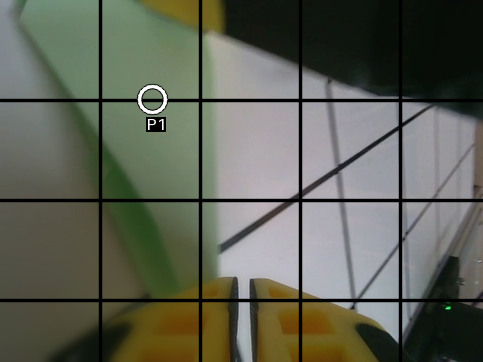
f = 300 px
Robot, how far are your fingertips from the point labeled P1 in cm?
6.7

